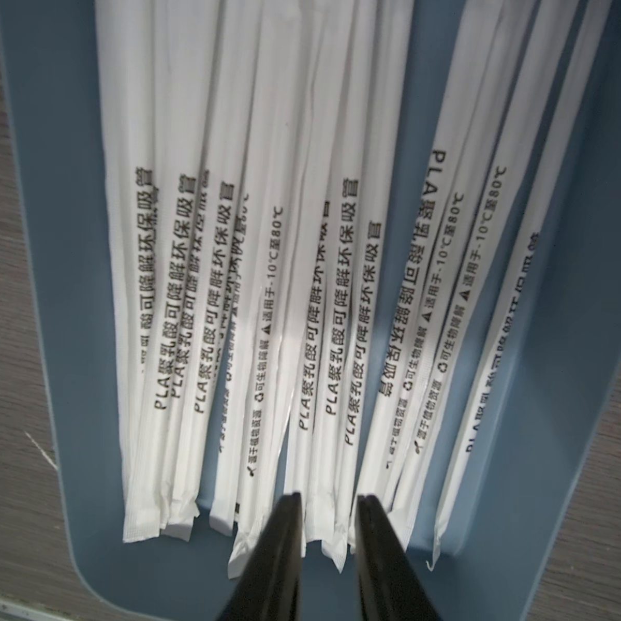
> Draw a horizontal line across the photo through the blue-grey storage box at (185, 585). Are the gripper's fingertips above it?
Yes.
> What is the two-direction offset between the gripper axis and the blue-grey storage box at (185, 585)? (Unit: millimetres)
To center the blue-grey storage box at (185, 585) on the tool axis, the gripper moves 71 millimetres to the left and 89 millimetres down.
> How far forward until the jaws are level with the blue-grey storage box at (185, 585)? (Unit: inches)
Looks like 1.1 inches.
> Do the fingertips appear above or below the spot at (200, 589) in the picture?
In the picture, the fingertips are above the spot at (200, 589).
